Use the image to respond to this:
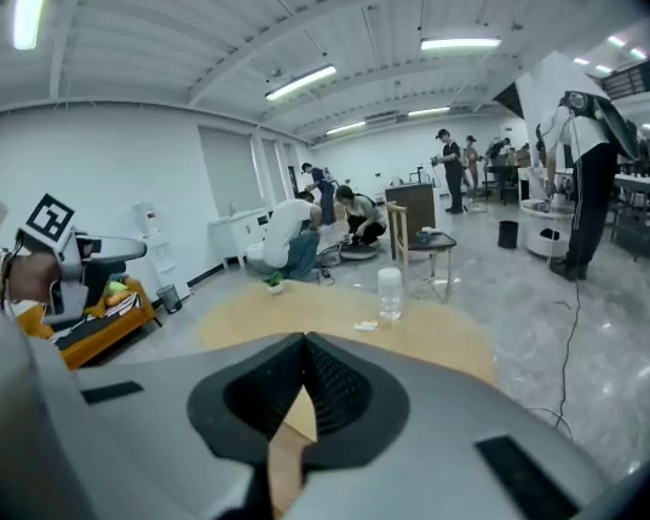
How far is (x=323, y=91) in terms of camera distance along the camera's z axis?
2704mm

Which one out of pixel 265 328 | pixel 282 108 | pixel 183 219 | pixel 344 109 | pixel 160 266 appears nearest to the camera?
pixel 265 328

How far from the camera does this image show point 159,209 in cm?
179.4

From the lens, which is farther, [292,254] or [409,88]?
[409,88]

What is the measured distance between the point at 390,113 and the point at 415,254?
14.248 feet

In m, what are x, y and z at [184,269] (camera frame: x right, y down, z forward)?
(-1.965, 0.169, 2.164)

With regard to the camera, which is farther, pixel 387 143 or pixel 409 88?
pixel 387 143

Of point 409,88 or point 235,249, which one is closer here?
point 235,249

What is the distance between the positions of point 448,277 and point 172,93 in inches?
154.17

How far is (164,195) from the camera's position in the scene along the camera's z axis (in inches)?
72.20

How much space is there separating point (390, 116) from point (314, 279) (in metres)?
4.893

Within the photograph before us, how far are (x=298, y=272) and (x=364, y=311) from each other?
52.49 inches

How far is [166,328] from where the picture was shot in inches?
53.89

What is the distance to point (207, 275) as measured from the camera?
2514 mm

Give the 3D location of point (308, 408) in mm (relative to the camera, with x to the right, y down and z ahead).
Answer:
(-30, 320, 340)

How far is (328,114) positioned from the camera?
393.2 centimetres

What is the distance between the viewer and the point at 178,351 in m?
1.094

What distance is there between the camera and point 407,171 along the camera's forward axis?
4.524 metres

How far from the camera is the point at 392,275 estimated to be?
503 mm

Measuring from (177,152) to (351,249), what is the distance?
9.421 ft

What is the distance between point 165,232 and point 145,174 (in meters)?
0.830

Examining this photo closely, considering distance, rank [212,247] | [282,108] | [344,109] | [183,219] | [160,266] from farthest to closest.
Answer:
[344,109] > [282,108] > [212,247] > [183,219] > [160,266]

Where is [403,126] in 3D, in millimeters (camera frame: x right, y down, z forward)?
(2245, -3590, 4089)
